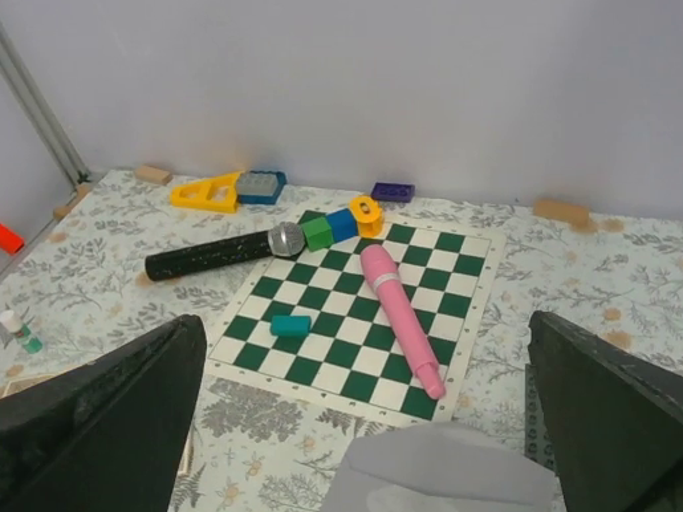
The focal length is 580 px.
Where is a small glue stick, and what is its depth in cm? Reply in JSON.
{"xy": [9, 320], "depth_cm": 71.9}
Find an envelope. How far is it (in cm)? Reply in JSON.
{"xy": [439, 499], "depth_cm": 53.6}
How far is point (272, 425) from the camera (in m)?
0.651
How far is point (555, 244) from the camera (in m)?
0.794
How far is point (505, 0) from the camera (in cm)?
66.6
